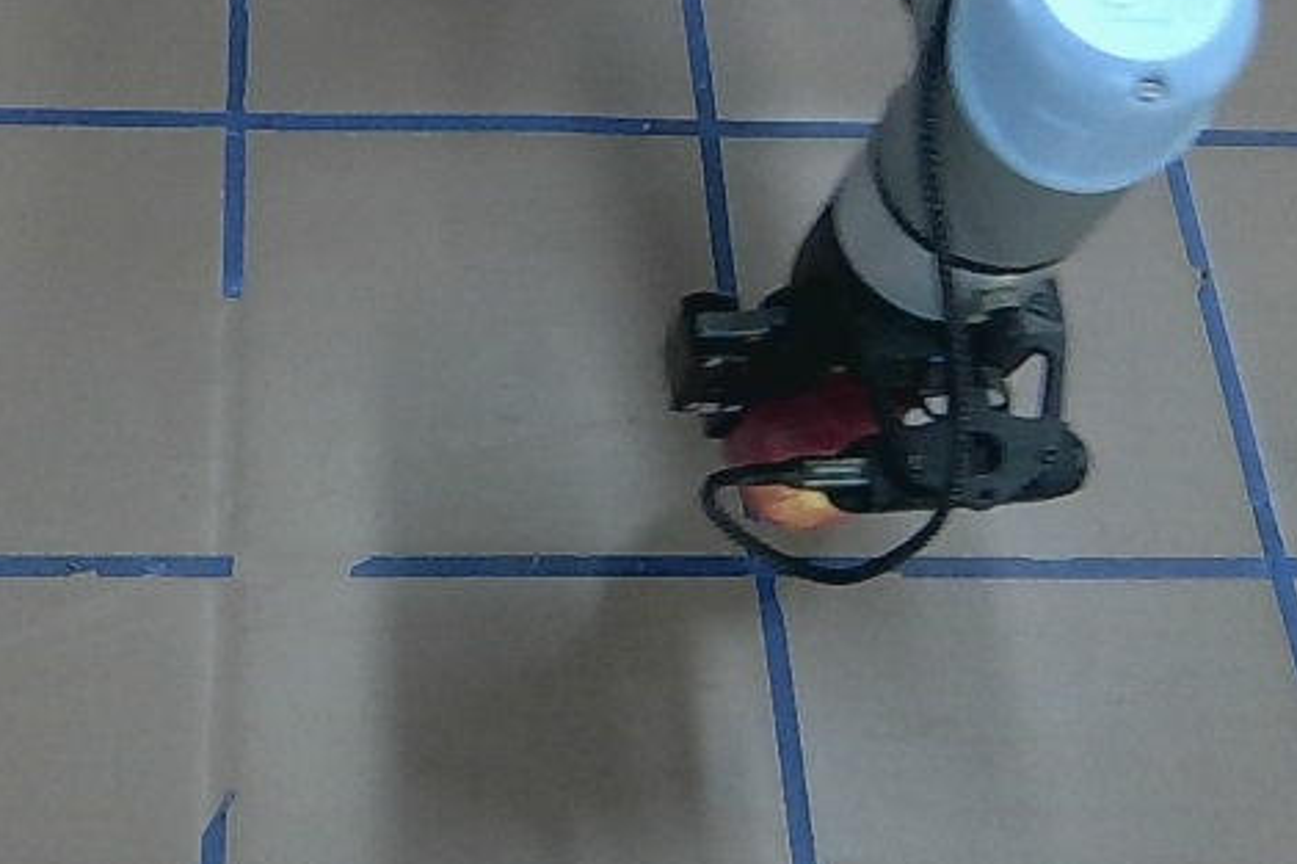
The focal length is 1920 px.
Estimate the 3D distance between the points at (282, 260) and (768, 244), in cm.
23.9
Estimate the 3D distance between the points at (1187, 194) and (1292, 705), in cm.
26.6
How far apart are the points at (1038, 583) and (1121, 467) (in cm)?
7.9
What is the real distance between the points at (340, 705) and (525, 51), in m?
0.36
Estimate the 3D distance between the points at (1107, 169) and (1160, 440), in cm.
41.7
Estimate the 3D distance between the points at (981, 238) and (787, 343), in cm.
14.5
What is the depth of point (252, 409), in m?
0.89
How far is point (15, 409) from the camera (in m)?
0.88
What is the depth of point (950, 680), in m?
0.84
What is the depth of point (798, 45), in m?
1.01
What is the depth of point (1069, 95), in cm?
51.4
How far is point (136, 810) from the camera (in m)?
0.80
